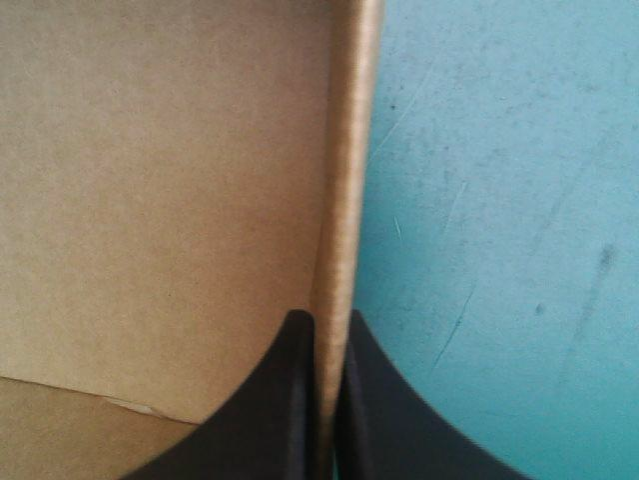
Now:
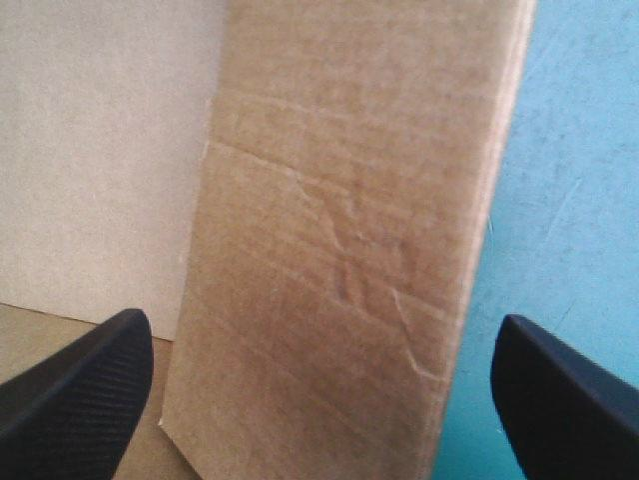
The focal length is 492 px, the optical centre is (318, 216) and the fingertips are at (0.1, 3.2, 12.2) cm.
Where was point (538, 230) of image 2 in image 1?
[437, 228]
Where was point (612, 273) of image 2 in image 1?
[502, 258]
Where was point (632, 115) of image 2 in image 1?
[500, 126]
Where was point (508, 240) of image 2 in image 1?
[414, 238]
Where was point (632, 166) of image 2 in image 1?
[506, 167]
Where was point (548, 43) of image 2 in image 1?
[426, 73]
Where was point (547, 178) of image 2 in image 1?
[439, 183]
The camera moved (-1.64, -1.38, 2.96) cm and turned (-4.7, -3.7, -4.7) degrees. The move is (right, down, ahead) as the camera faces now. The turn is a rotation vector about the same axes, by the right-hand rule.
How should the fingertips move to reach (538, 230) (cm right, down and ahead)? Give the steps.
Match in image 1: (437, 228)
Lens distortion: small
With the camera's turn undone = (437, 228) rotated by (4.7, 3.7, 4.7) degrees = (472, 199)
Shift in x = 472 - 538 = -66 px
Pixels from centre = 472 - 318 = 154 px
Depth = (focal length · move right - pixels from centre · move ahead) / shift = (492 · (-1.64) - 154 · 2.96) / (-66) = (-806.88 - 455.84) / (-66) = -1262.72 / (-66) = 19.1 cm
Right of the camera = (x - centre x) · depth / focal length = (538 - 318) · 19.1 / 492 = 8.5 cm
Down from the camera = (y - centre y) · depth / focal length = (230 - 216) · 19.1 / 492 = 0.5 cm
Offset = (right, down, depth) - fingertips = (8.5, 0.5, 19.1) - (0.1, 3.2, 12.2) = (8.4, -2.7, 6.9) cm
Would the fingertips close on that exact spot? no
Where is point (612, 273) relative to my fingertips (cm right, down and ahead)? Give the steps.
Match in image 1: (502, 258)
Lens distortion: small
With the camera's turn undone = (502, 258) rotated by (4.7, 3.7, 4.7) degrees = (536, 235)
Shift in x = 536 - 612 = -76 px
Pixels from centre = 536 - 318 = 218 px
Depth = (focal length · move right - pixels from centre · move ahead) / shift = (492 · (-1.64) - 218 · 2.96) / (-76) = (-806.88 - 645.28) / (-76) = -1452.16 / (-76) = 19.1 cm
Right of the camera = (x - centre x) · depth / focal length = (612 - 318) · 19.1 / 492 = 11.4 cm
Down from the camera = (y - centre y) · depth / focal length = (273 - 216) · 19.1 / 492 = 2.2 cm
Offset = (right, down, depth) - fingertips = (11.4, 2.2, 19.1) - (0.1, 3.2, 12.2) = (11.3, -1.0, 6.9) cm
Would the fingertips close on that exact spot? no
